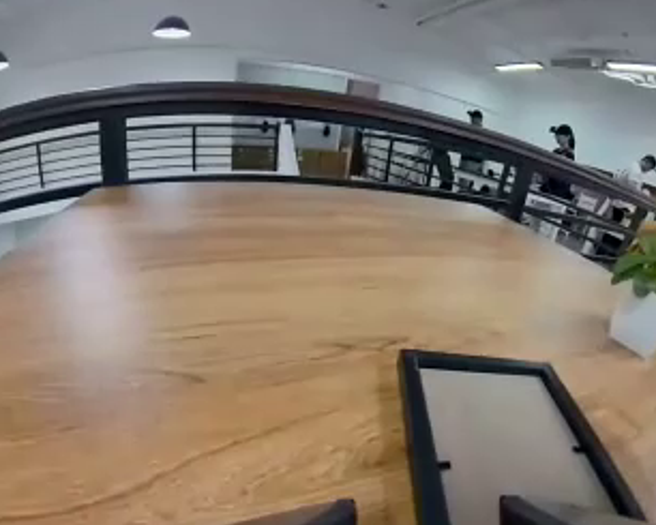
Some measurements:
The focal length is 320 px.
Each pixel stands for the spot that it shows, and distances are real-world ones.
The distance separating the spot at <444, 82> and the spot at <562, 288> is roughly 639 centimeters.
The spot at <579, 176> sits deeper in the scene than the spot at <446, 326>, by 85 centimeters.
In this image, the depth of the spot at <335, 427> is roughly 15 centimeters.
The distance between the lens and the spot at <444, 82> is 554 centimeters.
In this image, the depth of the spot at <607, 286> is roughly 42 centimeters.
The depth at the spot at <646, 112> is 323 centimeters.
